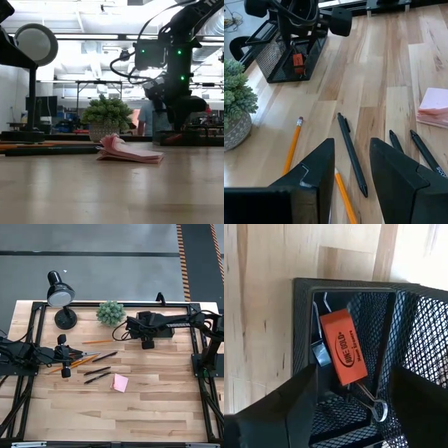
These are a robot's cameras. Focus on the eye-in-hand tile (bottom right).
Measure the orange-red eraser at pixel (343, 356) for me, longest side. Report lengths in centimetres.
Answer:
5.2 cm
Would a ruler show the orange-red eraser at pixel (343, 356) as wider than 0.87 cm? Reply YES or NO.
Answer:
YES
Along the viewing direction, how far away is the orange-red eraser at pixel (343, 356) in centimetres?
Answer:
14.1 cm
